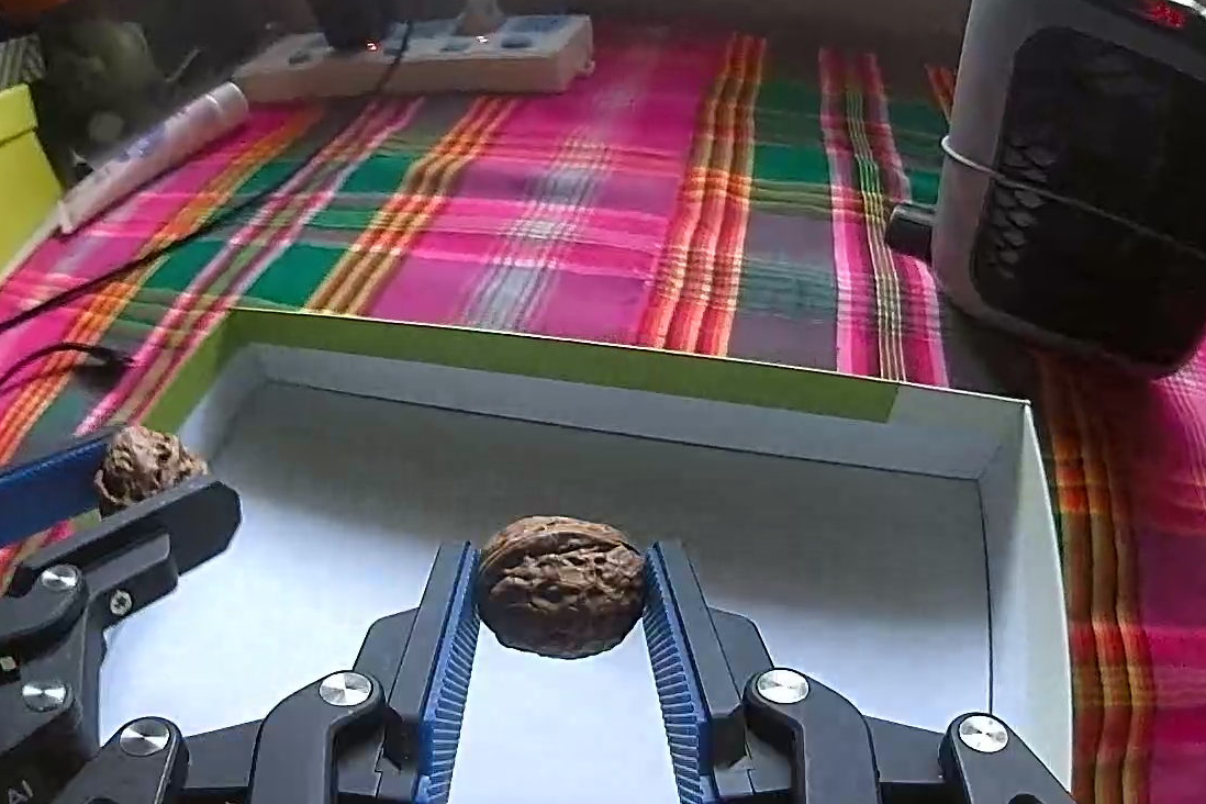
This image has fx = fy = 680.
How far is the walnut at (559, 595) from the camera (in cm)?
11.6
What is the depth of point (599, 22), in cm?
44.9
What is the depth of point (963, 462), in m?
0.162
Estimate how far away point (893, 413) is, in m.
0.159
